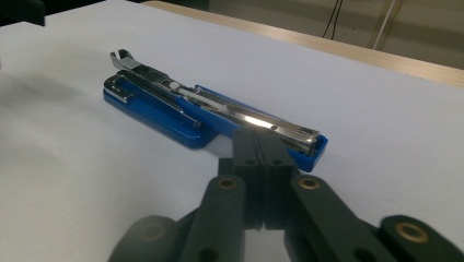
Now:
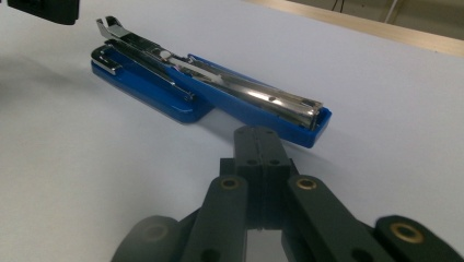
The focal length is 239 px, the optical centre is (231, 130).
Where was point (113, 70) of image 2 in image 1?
[125, 99]
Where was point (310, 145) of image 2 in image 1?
[309, 170]
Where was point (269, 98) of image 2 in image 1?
[272, 127]
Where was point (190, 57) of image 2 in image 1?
[198, 87]
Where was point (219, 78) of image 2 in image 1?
[224, 107]
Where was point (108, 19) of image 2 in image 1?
[120, 51]
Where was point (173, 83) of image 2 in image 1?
[182, 111]
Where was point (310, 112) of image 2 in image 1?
[308, 140]
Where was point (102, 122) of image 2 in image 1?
[115, 148]
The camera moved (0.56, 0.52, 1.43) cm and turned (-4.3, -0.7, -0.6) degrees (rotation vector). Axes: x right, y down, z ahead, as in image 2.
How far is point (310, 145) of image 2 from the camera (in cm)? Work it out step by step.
Same point in image 1: (309, 170)
Lens distortion: small
Corrected for the turn = (309, 170) rotated by (4.3, 0.7, 0.6) degrees = (311, 153)
Disparity in y = 153 - 145 = 8 px, too small to triangulate
Estimated depth ≈ 12.6 cm
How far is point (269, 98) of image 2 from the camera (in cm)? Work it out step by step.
Same point in image 1: (272, 127)
Lens distortion: small
Corrected for the turn = (272, 127) rotated by (4.3, 0.7, 0.6) degrees = (275, 109)
Disparity in y = 109 - 98 = 11 px
Pixels from centre = 109 - 130 = -21 px
Depth = (focal length * move down - pixels from centre * move ahead) / disparity = (239 * 0.52 - (-21) * 1.43) / 11 = (124.28 - (-30.03)) / 11 = 154.31 / 11 = 14.0 cm
